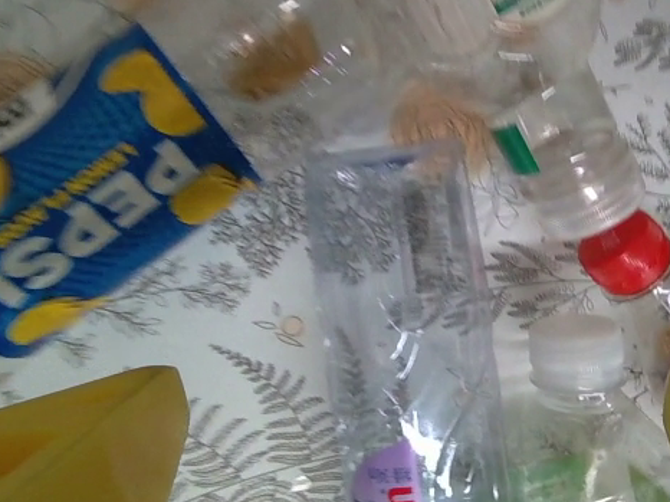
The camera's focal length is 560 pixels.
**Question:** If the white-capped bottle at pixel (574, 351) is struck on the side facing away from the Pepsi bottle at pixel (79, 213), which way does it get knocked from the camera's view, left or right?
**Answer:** Left.

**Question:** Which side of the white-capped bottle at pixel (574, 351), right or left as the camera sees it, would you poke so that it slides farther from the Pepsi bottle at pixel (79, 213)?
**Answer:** Left.

